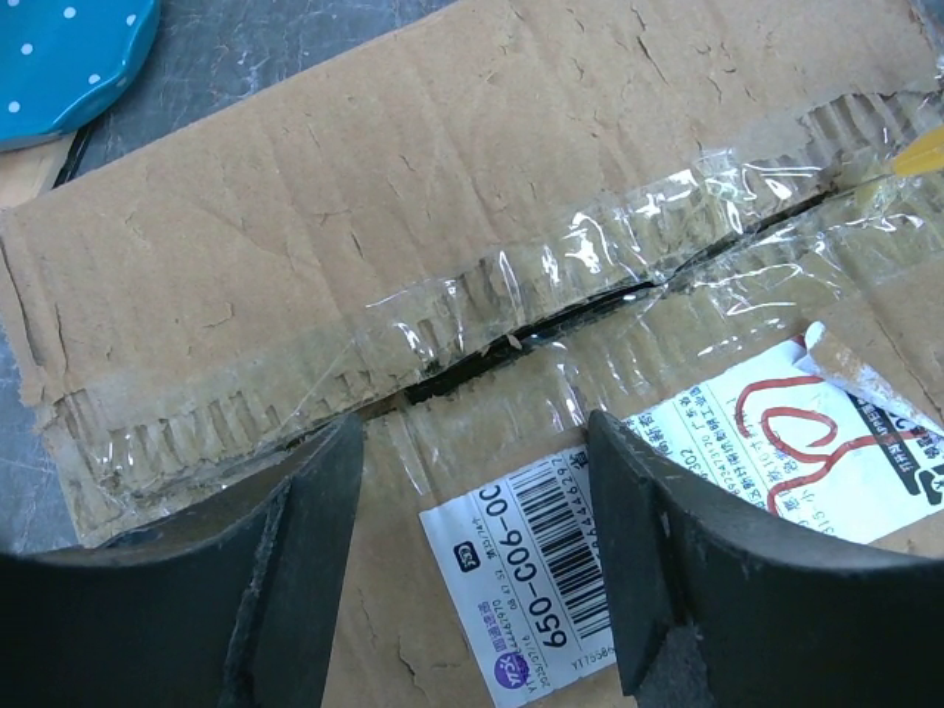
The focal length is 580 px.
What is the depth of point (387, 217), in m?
0.151
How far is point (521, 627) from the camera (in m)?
0.137
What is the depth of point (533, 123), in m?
0.152
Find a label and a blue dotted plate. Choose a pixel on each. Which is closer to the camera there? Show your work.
Label: pixel (512, 545), depth ≈ 14.0 cm
Blue dotted plate: pixel (74, 55), depth ≈ 34.4 cm
Depths: 14.0 < 34.4
Closer: label
